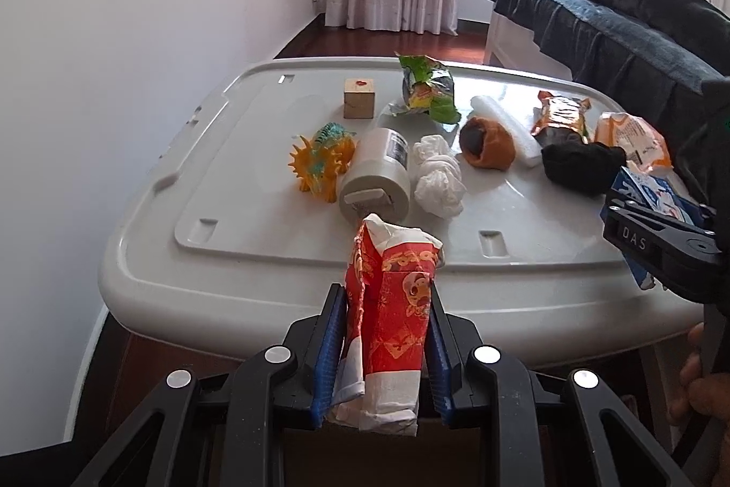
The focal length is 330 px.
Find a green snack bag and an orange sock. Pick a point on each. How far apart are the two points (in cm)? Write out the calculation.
Green snack bag: pixel (427, 87), depth ≈ 31.8 cm
Orange sock: pixel (489, 143), depth ≈ 28.4 cm
Difference in the image plane ≈ 8.3 cm
Depth difference = 31.8 − 28.4 = 3.4 cm
Straight-line distance = √(difference in the image plane² + depth difference²) = √(8.3² + 3.4²) = 9.0 cm
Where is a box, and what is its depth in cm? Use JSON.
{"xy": [650, 194], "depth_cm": 17.1}
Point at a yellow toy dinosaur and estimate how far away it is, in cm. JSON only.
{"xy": [323, 162], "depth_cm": 23.9}
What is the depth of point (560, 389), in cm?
6.7
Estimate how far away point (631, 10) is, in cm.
50.6
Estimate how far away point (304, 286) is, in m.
0.205
